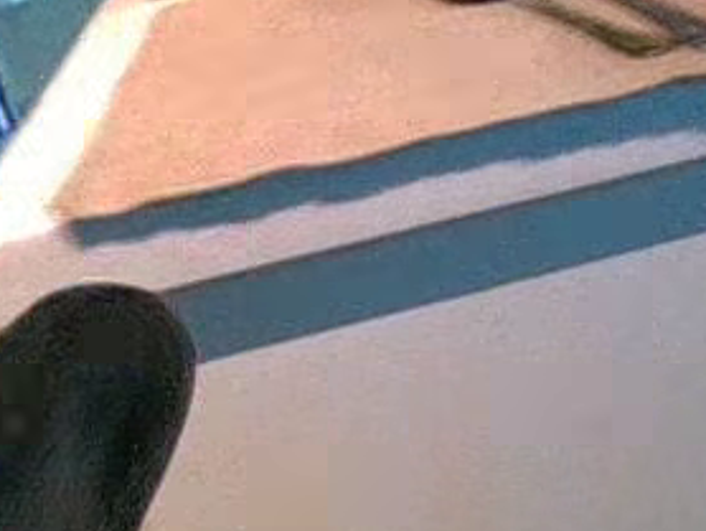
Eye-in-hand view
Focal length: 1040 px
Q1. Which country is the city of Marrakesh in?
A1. Morocco

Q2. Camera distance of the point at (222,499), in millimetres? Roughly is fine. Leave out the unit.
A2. 419

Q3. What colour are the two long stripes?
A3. They are greyish blue.

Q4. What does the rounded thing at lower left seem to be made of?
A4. Possibly rubber or plastic

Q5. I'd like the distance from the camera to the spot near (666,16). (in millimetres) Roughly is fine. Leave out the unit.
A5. 385

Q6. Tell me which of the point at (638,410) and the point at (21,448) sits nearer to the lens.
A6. point at (21,448)

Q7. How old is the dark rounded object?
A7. I can't tell its age from the photo.

